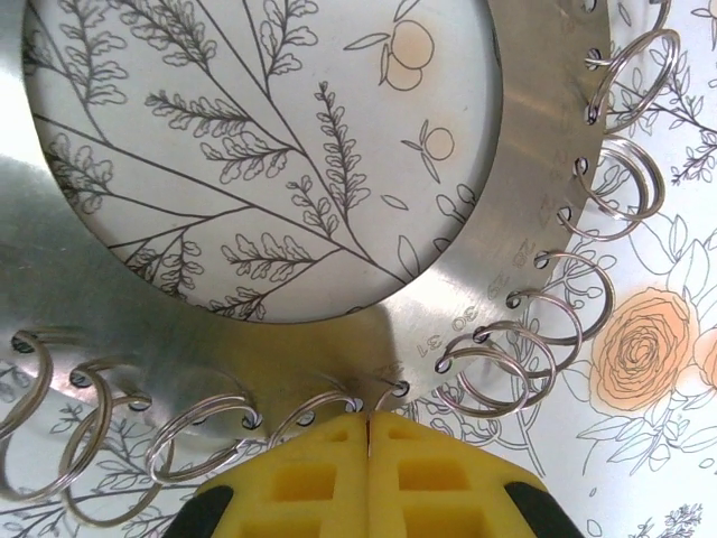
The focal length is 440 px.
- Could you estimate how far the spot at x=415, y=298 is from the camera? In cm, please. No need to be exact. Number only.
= 10
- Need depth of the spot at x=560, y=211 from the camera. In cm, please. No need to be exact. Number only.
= 10
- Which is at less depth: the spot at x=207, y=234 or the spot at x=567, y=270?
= spot at x=207, y=234
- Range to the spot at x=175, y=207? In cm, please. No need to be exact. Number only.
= 8
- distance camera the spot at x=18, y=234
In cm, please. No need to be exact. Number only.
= 7
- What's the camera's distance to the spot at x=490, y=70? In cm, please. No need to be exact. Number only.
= 9
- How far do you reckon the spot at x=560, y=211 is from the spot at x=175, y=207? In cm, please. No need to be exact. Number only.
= 9
